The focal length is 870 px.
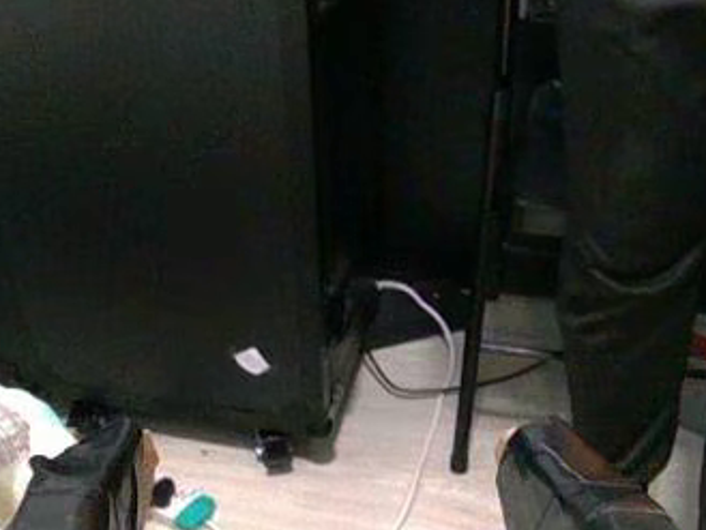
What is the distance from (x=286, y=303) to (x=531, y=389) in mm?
458

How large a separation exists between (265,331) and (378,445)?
0.268 metres

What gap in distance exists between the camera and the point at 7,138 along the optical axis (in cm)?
95.7

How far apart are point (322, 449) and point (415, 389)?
0.184 m

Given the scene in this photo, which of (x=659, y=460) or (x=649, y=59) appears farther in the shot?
(x=659, y=460)

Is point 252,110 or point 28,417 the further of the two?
point 252,110

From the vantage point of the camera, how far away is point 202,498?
1.071m

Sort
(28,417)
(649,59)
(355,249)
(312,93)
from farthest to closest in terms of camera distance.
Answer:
1. (355,249)
2. (312,93)
3. (649,59)
4. (28,417)

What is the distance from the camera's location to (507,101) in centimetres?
99.6

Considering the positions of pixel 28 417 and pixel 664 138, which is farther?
pixel 664 138

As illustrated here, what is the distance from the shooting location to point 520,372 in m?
1.322

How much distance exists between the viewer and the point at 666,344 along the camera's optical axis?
840 millimetres

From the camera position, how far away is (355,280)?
117.8 cm

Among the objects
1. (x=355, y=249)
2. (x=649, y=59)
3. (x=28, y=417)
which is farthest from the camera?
(x=355, y=249)

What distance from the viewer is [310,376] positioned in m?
1.057

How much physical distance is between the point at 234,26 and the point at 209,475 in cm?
58.7

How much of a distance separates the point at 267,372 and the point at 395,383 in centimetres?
29.0

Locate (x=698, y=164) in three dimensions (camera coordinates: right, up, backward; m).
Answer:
(0.268, 0.077, -0.734)

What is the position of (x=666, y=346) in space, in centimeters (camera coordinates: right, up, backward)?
(28.6, -7.7, -84.2)

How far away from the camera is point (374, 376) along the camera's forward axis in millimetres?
1309

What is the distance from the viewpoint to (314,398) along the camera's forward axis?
42.33 inches

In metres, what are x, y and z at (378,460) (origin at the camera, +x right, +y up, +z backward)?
(0.034, -0.261, -1.163)

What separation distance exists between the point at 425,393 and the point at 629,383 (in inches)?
17.52
